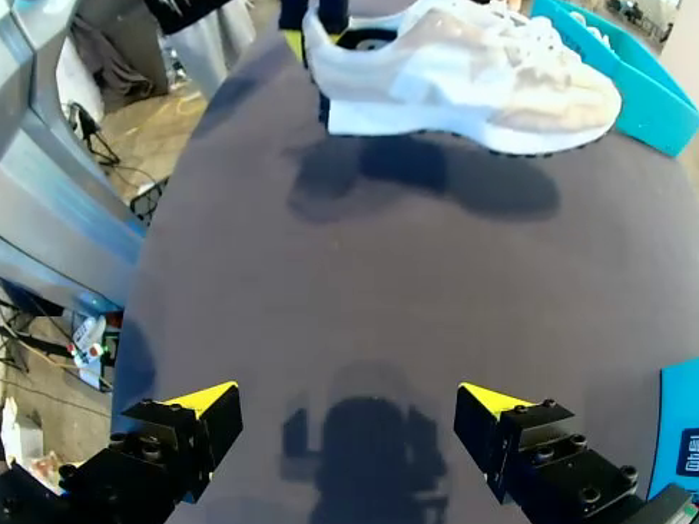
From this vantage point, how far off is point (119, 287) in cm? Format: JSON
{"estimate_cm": 57.6}
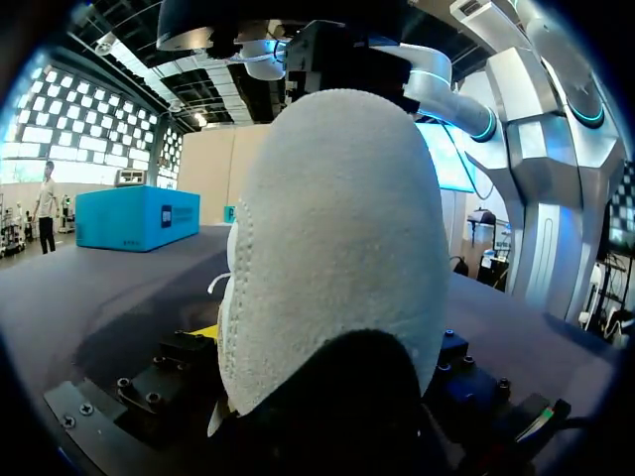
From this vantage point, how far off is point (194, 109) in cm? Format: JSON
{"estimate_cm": 441.3}
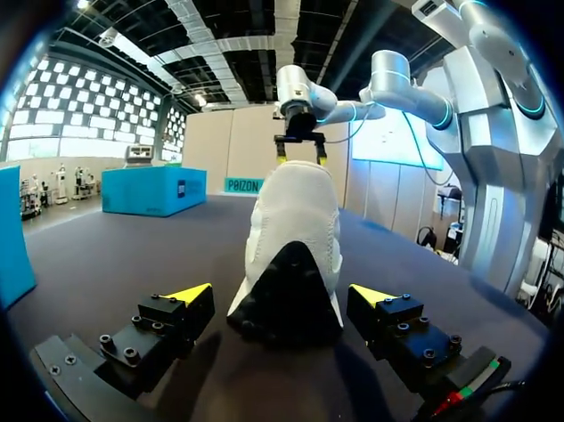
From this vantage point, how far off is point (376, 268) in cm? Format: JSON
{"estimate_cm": 24.9}
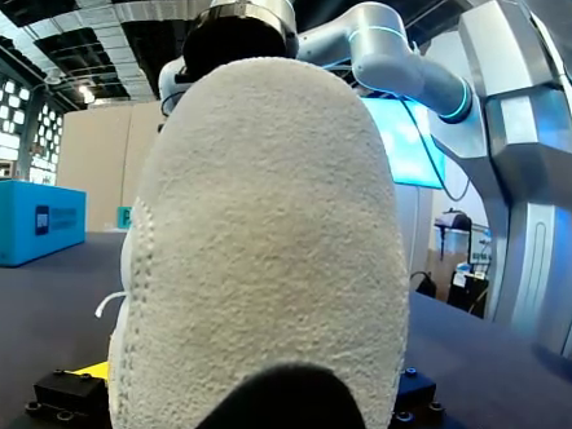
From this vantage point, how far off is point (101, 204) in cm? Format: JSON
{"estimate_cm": 208.9}
